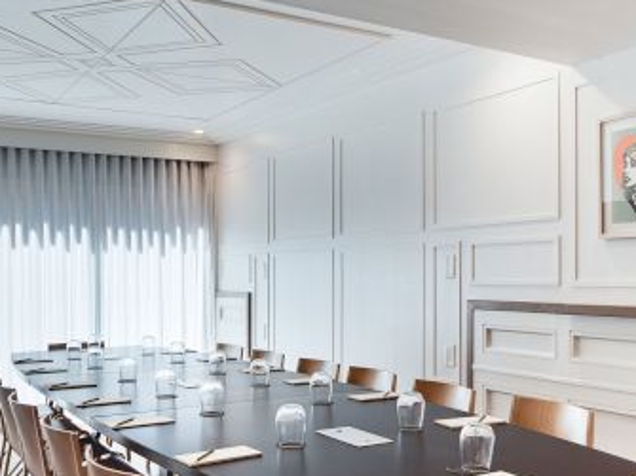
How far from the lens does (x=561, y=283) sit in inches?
154

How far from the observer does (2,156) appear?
21.9 feet

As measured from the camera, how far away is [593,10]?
315cm

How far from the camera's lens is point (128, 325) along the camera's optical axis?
7.12 m

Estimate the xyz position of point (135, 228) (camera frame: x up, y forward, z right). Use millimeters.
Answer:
(89, 7249, -1817)

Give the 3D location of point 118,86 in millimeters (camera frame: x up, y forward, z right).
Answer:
(1110, 5413, -1466)

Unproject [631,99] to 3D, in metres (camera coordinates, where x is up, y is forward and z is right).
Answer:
(0.68, 3.61, 1.54)

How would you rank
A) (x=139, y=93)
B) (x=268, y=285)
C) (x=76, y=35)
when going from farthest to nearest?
(x=268, y=285)
(x=139, y=93)
(x=76, y=35)

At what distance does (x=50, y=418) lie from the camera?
10.00 ft

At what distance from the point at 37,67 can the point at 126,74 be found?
576 millimetres

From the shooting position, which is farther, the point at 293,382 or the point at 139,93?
the point at 139,93

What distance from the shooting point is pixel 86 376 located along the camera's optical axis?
400cm

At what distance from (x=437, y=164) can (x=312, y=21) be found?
49.3 inches

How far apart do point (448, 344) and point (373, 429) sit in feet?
6.73

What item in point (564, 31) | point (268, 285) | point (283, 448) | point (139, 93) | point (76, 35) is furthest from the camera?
point (268, 285)

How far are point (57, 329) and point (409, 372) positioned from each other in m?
3.60

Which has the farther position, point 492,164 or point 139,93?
point 139,93

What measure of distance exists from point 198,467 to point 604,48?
2.83 metres

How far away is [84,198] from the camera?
7001mm

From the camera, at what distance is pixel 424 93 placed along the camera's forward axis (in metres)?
4.83

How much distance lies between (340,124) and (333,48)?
1.19 metres

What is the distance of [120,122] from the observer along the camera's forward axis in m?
6.69

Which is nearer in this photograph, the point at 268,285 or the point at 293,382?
the point at 293,382
